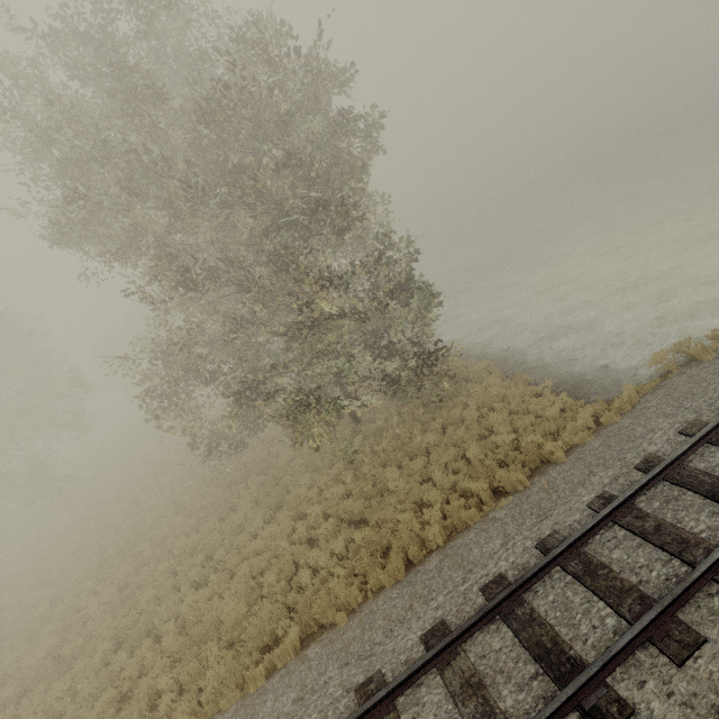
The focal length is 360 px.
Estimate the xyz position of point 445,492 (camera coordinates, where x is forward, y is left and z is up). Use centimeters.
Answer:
(1042, -249, -386)

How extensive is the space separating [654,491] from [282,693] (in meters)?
8.23

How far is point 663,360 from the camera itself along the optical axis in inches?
457

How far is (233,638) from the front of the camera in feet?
29.7

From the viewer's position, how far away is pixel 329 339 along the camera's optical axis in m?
9.49

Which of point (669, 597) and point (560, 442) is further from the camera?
point (560, 442)

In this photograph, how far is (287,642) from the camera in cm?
799

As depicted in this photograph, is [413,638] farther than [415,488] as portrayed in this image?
No

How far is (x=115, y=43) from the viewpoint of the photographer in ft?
30.9

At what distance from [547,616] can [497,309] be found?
64.5 ft

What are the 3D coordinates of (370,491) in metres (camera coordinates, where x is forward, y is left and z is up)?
(11.49, -0.34, -4.22)

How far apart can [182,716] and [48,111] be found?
51.3 ft

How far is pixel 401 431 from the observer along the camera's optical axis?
45.6 feet

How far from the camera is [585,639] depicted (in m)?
5.47

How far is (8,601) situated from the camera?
1600 cm

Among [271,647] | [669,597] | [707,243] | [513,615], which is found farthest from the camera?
[707,243]

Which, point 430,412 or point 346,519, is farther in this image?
point 430,412

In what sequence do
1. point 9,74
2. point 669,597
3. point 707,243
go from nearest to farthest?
point 669,597
point 9,74
point 707,243

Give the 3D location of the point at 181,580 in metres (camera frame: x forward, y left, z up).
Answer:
(11.88, 5.89, -7.30)

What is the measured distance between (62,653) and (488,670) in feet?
42.5
